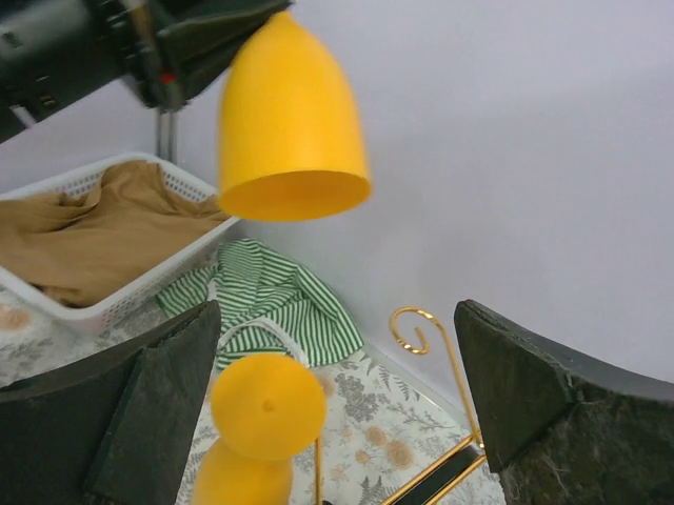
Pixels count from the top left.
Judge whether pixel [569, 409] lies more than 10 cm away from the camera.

No

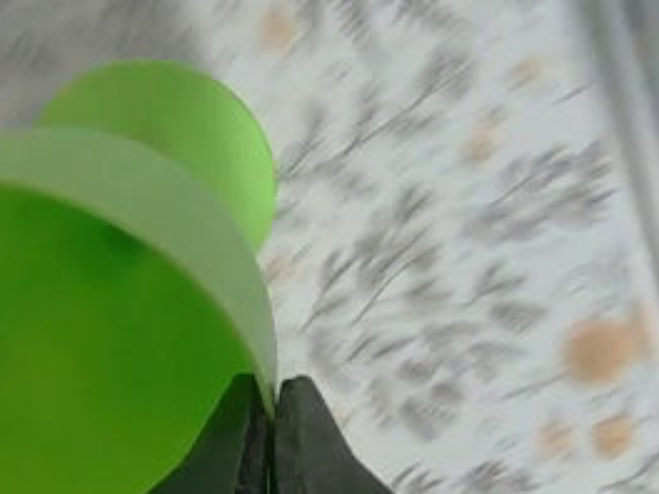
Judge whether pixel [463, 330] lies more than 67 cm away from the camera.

No

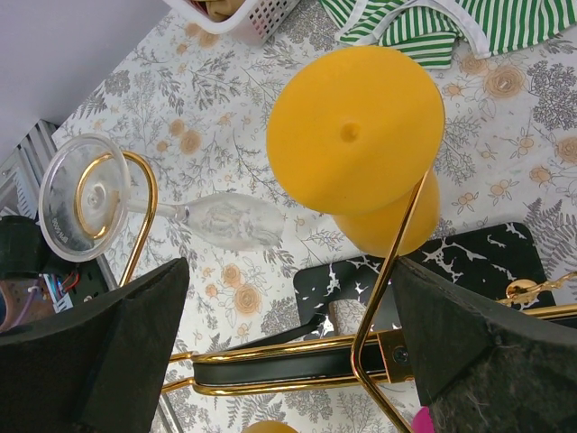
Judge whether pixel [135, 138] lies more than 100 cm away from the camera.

No

